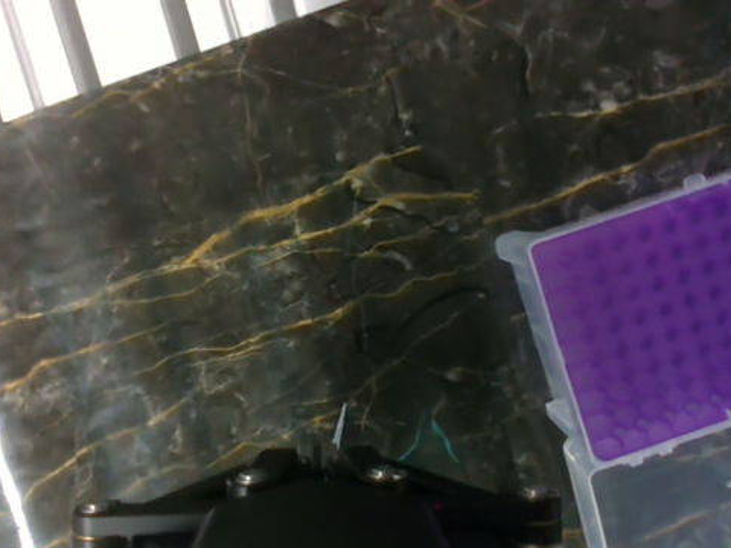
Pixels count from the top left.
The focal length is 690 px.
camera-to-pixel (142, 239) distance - 26.4 centimetres
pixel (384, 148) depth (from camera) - 26.9 centimetres
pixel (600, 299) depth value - 23.6 centimetres
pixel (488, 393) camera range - 28.3 centimetres
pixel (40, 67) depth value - 25.5 centimetres
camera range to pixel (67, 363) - 26.7 centimetres
